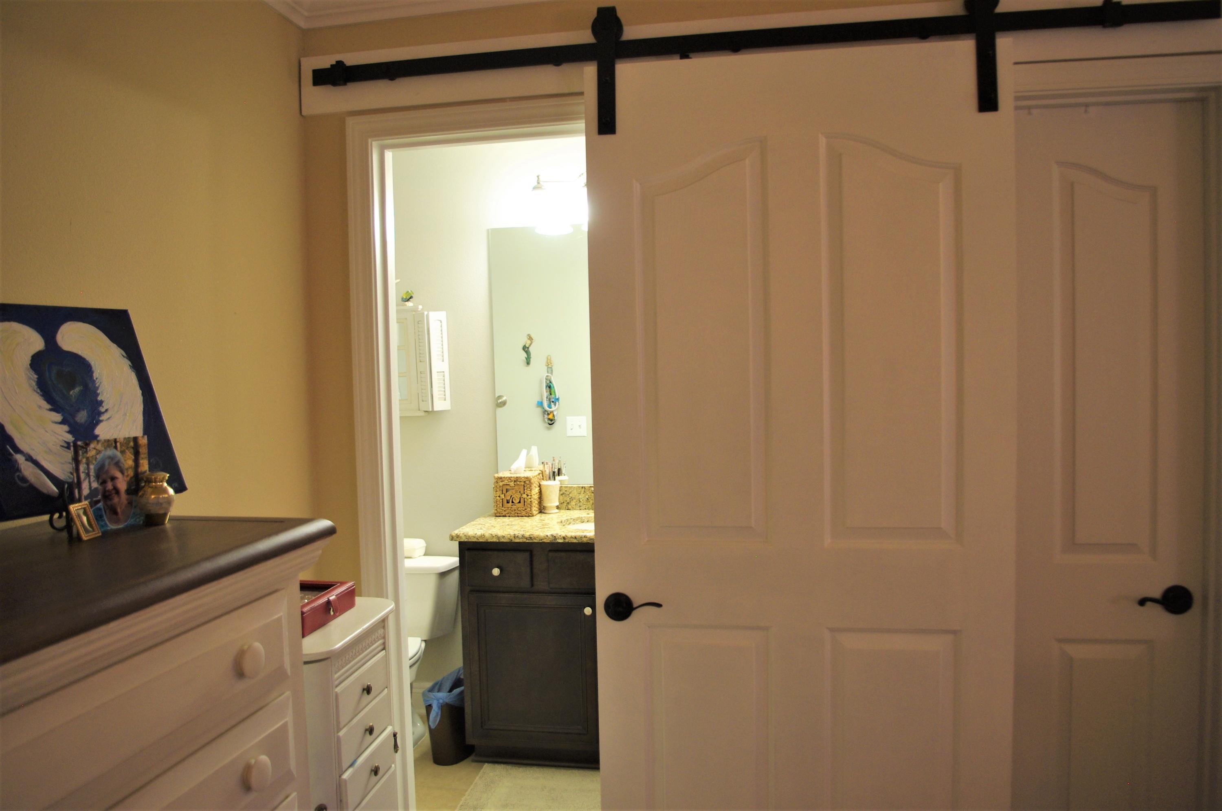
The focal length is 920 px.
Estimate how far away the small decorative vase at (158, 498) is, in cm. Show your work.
Edges: (155, 471), (155, 525)
Actual size ≈ 8.1 cm
Apparent size = 525 − 471 = 54 px
Depth = focal length × actual size ÷ apparent size = 920 × 8.1 ÷ 54 = 138.0 cm
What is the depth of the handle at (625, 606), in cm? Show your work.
Edges: (610, 594), (661, 607)
Actual size ≈ 11.6 cm
Apparent size = √((661 − 610)² + (607 − 594)²) = 53 px
Depth = focal length × actual size ÷ apparent size = 920 × 11.6 ÷ 53 = 201.4 cm
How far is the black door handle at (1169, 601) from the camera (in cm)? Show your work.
Edges: (1142, 597), (1190, 609)
Actual size ≈ 10.6 cm
Apparent size = √((1190 − 1142)² + (609 − 597)²) = 49 px
Depth = focal length × actual size ÷ apparent size = 920 × 10.6 ÷ 49 = 199.0 cm
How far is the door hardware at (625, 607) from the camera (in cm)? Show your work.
Edges: (610, 593), (661, 607)
Actual size ≈ 11.6 cm
Apparent size = √((661 − 610)² + (607 − 593)²) = 53 px
Depth = focal length × actual size ÷ apparent size = 920 × 11.6 ÷ 53 = 201.4 cm
